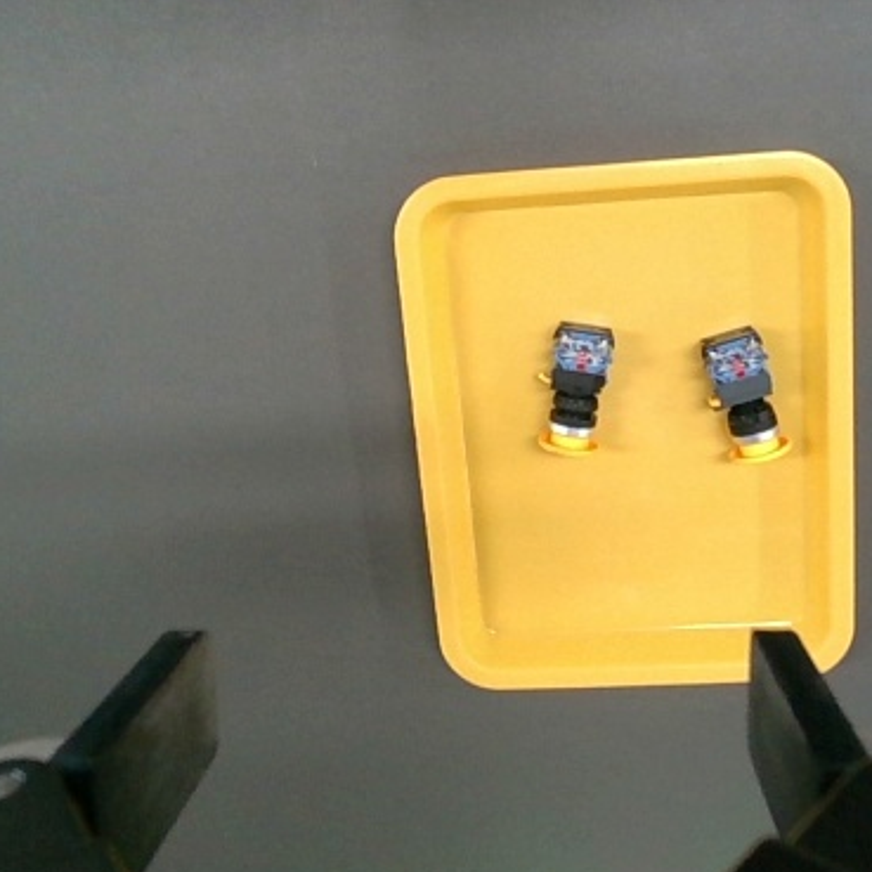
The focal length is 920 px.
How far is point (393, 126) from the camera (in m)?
0.560
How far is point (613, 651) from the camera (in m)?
0.604
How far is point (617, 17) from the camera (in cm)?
53.7
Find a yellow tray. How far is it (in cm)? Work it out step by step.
Pixel: (625, 563)
Edges: (618, 166), (656, 682)
Span in pixels = sqrt((656 - 618)**2 + (682 - 166)**2) = 517 px
Real span ~ 33.0 cm
Distance from the camera = focal length * real span / span in pixels = 920 * 33.0 / 517 = 58.7 cm
